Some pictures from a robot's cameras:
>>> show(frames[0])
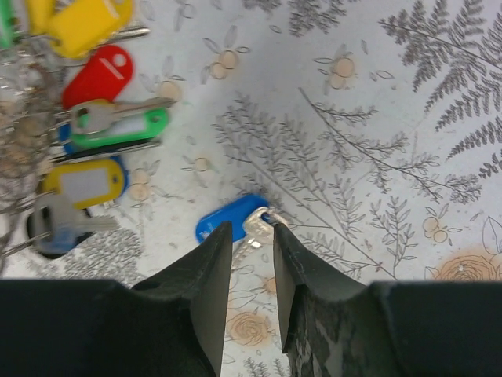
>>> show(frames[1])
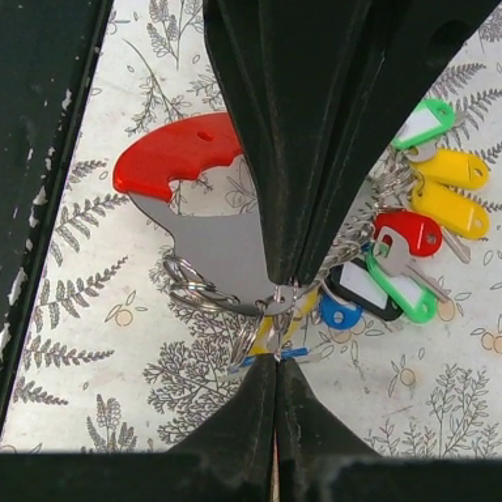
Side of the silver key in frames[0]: left.
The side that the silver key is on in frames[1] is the right.
